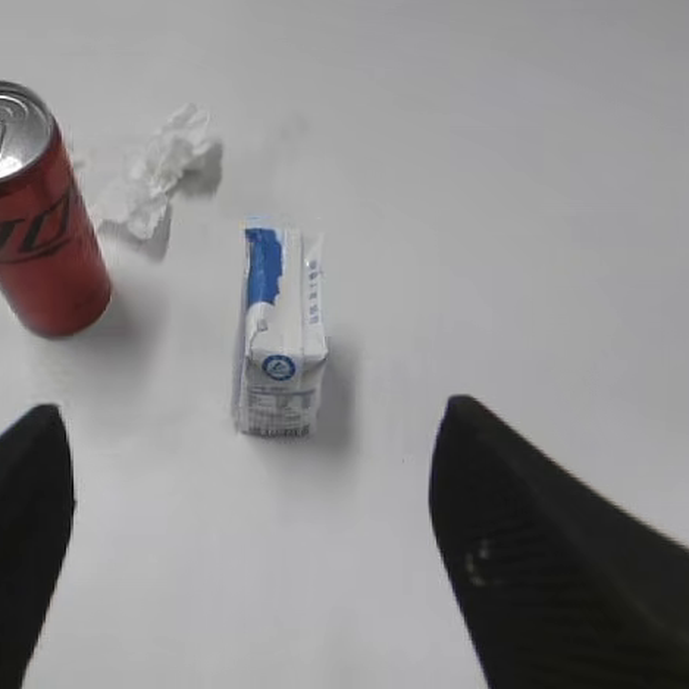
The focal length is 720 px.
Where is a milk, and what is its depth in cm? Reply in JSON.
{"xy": [284, 326], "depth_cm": 28.7}
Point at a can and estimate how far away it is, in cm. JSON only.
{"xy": [16, 204], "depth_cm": 28.7}
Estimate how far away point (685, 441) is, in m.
0.37
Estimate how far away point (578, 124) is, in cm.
47.1
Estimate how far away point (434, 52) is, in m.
0.50
